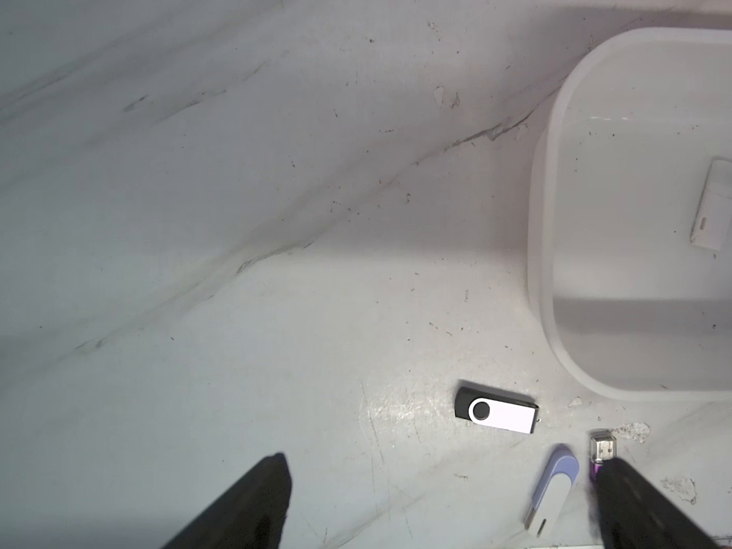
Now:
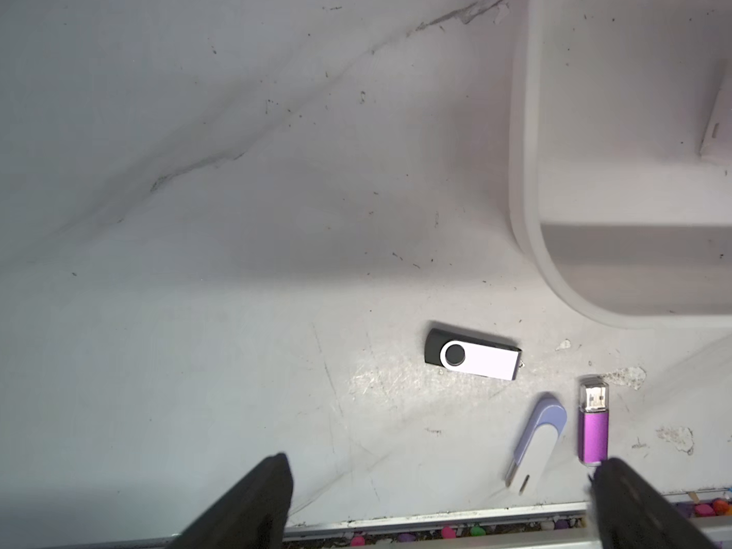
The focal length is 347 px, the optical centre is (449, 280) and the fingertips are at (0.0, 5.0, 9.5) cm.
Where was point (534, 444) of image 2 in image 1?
[550, 491]
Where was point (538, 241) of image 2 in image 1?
[550, 318]
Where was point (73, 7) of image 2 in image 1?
[191, 134]
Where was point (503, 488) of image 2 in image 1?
[523, 530]
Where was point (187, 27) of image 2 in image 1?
[274, 147]
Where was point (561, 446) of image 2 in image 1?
[574, 493]
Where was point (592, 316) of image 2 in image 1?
[596, 389]
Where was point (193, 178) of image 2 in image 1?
[271, 262]
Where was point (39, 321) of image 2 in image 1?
[141, 376]
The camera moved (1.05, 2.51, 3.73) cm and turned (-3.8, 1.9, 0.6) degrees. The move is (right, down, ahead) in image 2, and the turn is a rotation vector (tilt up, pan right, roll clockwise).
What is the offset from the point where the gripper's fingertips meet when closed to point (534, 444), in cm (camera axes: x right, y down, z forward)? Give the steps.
Same point in image 1: (550, 491)
Lens distortion: small, but non-square pixels can throw off triangulation
Estimated depth ≈ 21.1 cm
Right of the camera ≈ 5.2 cm
Down from the camera ≈ 9.3 cm
From the fingertips = (right, down, depth) − fingertips = (5.2, 9.3, 21.1) − (0.0, 5.0, 9.5) = (5.2, 4.3, 11.6) cm
Is that point where the fingertips would close? no
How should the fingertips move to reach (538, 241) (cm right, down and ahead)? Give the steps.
Same point in image 1: (550, 318)
Lens distortion: small, but non-square pixels can throw off triangulation
Estimated depth ≈ 13.0 cm
Right of the camera = (x − centre x) × depth ÷ focal length = (538 − 449) × 13.0 ÷ 347 = 3.3 cm
Down from the camera = (y − centre y) × depth ÷ focal length = (241 − 280) × 13.0 ÷ 347 = -1.5 cm
From the fingertips = (right, down, depth) − fingertips = (3.3, -1.5, 13.0) − (0.0, 5.0, 9.5) = (3.3, -6.5, 3.5) cm
Is that point where the fingertips would close? no
